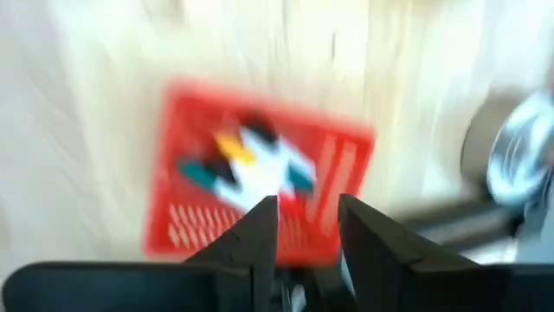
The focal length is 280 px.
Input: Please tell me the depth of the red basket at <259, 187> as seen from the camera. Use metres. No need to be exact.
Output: About 0.24m.
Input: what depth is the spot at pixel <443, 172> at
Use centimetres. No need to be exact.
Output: Maybe 34cm.
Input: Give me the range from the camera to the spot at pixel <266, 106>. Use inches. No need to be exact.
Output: 9in.
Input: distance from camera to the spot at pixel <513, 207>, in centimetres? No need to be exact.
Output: 36cm.
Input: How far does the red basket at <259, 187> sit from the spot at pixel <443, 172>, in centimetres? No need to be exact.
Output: They're about 24cm apart.
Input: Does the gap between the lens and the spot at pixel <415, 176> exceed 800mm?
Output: No
